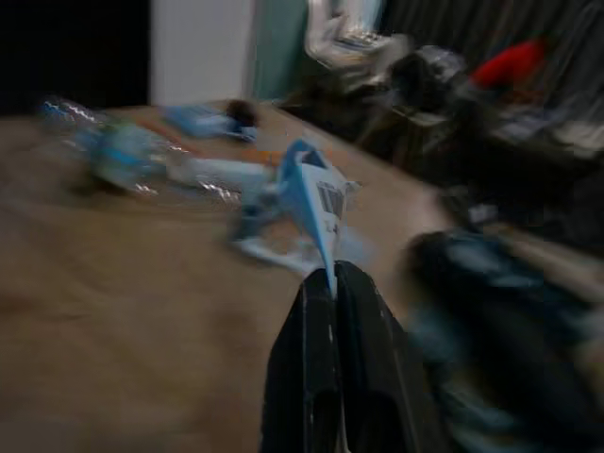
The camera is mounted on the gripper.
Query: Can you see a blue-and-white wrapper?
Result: yes
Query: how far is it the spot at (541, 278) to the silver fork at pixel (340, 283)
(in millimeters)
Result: not in the image
